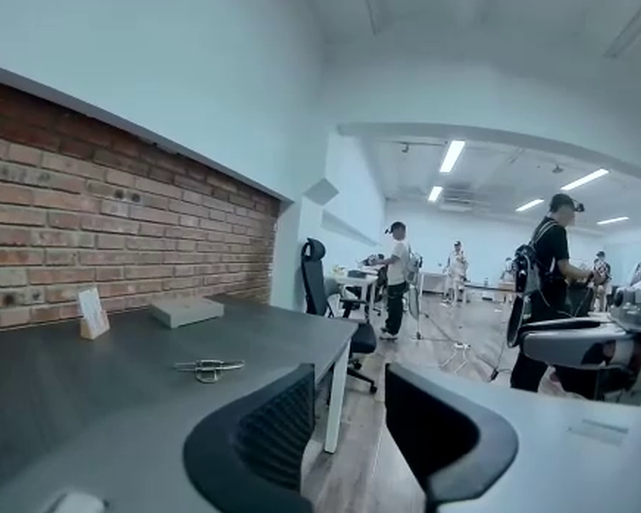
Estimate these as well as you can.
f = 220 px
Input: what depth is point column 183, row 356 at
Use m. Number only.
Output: 0.52
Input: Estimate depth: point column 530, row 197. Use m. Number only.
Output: 3.43
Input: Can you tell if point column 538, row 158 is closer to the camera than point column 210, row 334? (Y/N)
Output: N
